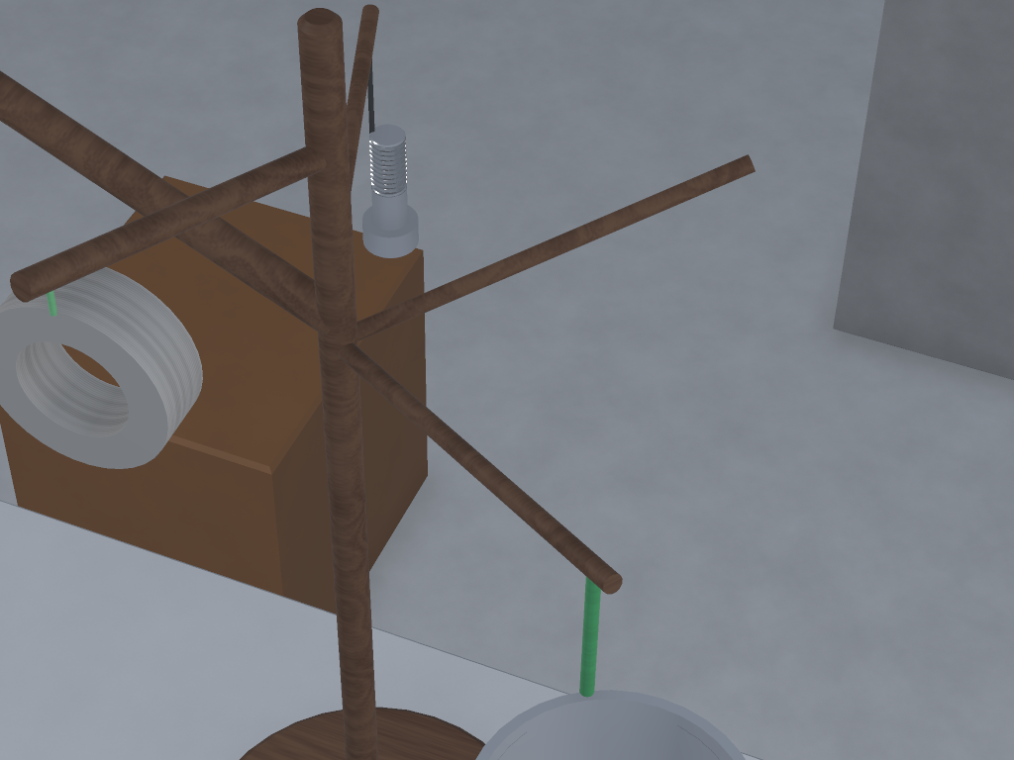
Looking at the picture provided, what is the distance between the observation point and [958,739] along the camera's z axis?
77.10 inches

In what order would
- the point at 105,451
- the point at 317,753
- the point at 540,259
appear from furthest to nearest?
the point at 317,753 > the point at 540,259 > the point at 105,451

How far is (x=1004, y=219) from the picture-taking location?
214.4 centimetres

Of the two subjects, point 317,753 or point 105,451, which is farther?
point 317,753

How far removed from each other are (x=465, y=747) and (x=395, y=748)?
0.027 meters

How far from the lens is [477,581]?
2.080 metres

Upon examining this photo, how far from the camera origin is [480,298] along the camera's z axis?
7.734ft

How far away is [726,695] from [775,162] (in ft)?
2.489

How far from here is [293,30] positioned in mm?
2693

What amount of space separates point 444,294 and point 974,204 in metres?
1.577

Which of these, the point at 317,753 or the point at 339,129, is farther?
the point at 317,753

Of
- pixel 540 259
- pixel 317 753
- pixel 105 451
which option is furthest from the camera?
pixel 317 753

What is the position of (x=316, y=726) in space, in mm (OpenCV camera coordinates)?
(-75, 136, 873)

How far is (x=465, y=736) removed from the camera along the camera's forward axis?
34.26 inches

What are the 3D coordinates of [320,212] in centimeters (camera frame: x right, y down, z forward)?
(-5.1, -4.6, 61.1)

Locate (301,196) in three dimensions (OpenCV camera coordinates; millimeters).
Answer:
(-228, -204, 2472)

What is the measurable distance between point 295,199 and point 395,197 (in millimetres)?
1760

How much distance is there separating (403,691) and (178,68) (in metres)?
1.835

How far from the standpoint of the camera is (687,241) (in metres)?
2.425

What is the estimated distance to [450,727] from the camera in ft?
2.864

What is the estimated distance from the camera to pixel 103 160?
2.081 ft

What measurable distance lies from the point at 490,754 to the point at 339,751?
30.2 cm

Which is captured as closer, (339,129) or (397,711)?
(339,129)
